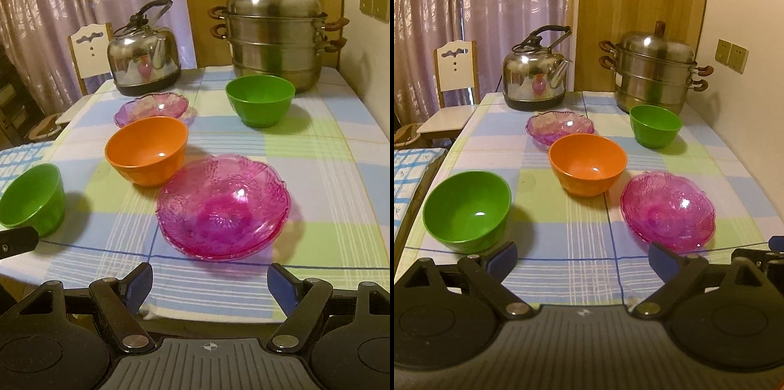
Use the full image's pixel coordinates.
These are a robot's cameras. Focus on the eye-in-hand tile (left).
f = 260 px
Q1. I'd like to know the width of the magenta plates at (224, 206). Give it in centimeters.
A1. 17.6

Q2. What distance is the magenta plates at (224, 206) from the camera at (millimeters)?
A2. 380

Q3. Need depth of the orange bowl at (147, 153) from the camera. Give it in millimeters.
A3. 478

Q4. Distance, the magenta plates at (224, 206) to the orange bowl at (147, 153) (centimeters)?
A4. 20.1

